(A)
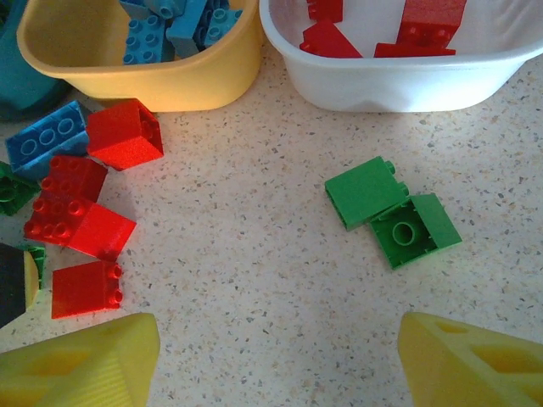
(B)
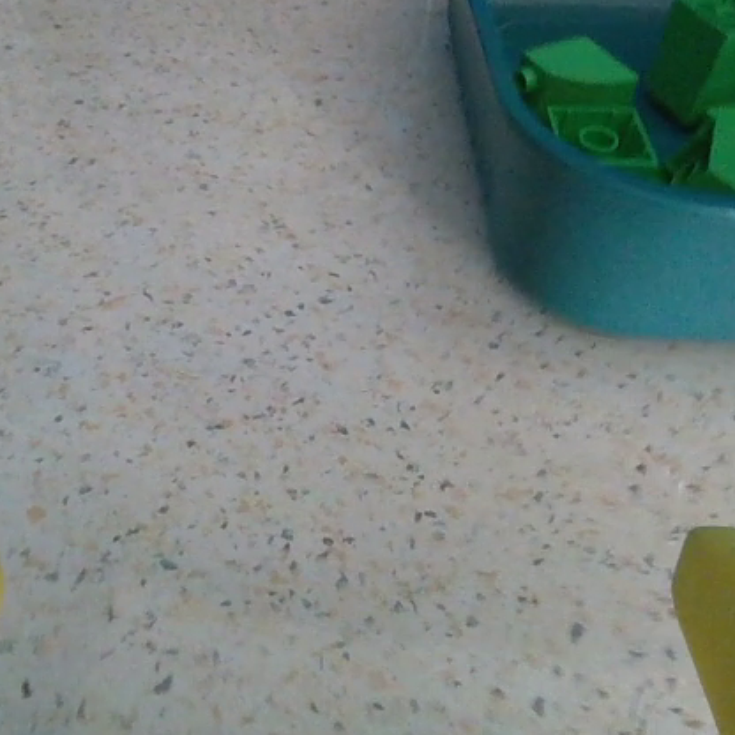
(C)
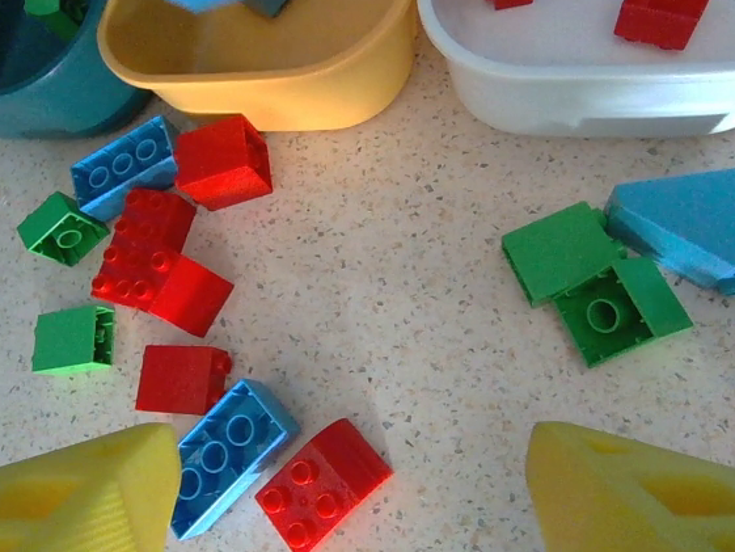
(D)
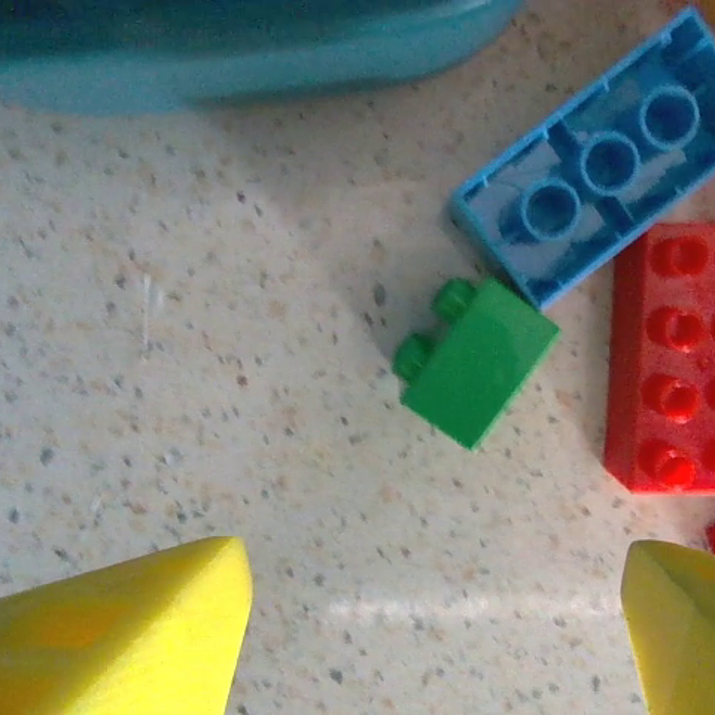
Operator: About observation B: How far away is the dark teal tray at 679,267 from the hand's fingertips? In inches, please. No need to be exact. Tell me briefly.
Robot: The dark teal tray at 679,267 is 5 inches away.
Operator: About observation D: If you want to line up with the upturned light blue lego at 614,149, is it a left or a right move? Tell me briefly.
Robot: Hmm, right.
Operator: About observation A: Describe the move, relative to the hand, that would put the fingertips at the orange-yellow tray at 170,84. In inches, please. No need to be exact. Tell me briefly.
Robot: Move the gripper 3 inches left, 2 inches up and 6 inches forward.
